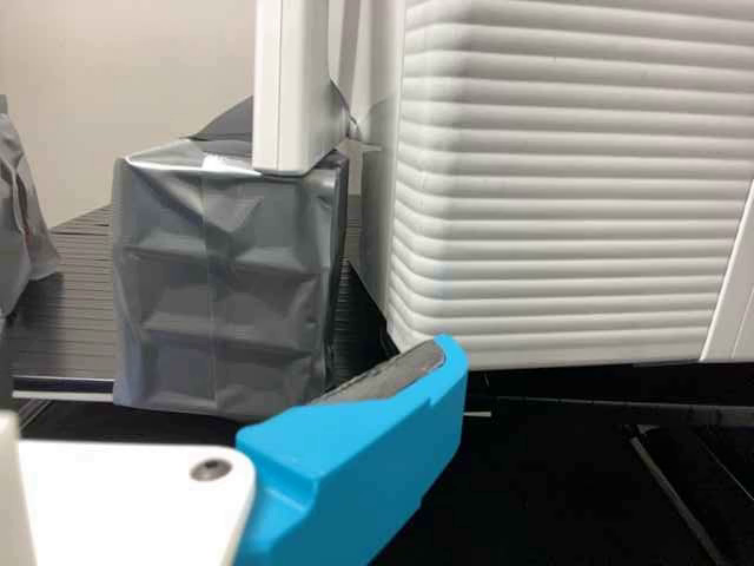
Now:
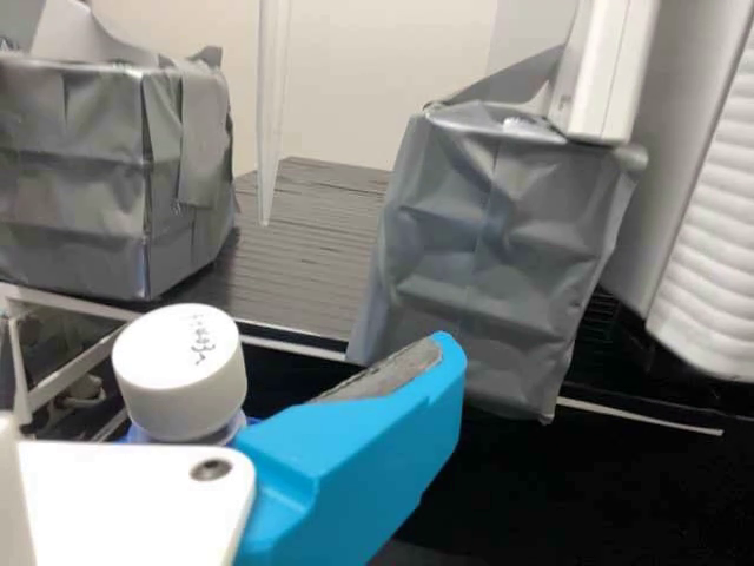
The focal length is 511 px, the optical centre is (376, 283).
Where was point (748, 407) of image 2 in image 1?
[509, 386]
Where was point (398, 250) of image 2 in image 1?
[135, 290]
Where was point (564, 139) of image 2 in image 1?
[258, 172]
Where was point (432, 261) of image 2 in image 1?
[171, 296]
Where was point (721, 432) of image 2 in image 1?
[490, 413]
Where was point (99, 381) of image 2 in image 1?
out of view
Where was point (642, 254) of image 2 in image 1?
[382, 263]
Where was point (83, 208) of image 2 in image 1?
out of view
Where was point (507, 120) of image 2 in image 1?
[207, 158]
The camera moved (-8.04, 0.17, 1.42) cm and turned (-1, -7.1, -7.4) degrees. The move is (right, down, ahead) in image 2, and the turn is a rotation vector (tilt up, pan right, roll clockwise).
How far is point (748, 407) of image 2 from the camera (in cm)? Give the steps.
In image 1: (509, 386)
Lens distortion: small
Corrected for the turn = (509, 386) rotated by (1, 7.1, 7.4) degrees = (564, 402)
Parallax in x = 564 - 748 = -184 px
Pixels from centre = 564 - 376 = 188 px
Depth = (focal length × move right - pixels from centre × move ahead) / parallax = (511 × (-8.04) - 188 × 1.42) / (-184) = (-4108.44 - 266.96) / (-184) = -4375.4 / (-184) = 23.8 cm
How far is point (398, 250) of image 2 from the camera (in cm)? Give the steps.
In image 1: (135, 290)
Lens distortion: small
Corrected for the turn = (135, 290) rotated by (1, 7.1, 7.4) degrees = (210, 255)
Parallax in x = 210 - 398 = -188 px
Pixels from centre = 210 - 376 = -166 px
Depth = (focal length × move right - pixels from centre × move ahead) / parallax = (511 × (-8.04) - (-166) × 1.42) / (-188) = (-4108.44 - (-235.72)) / (-188) = -3872.72 / (-188) = 20.6 cm
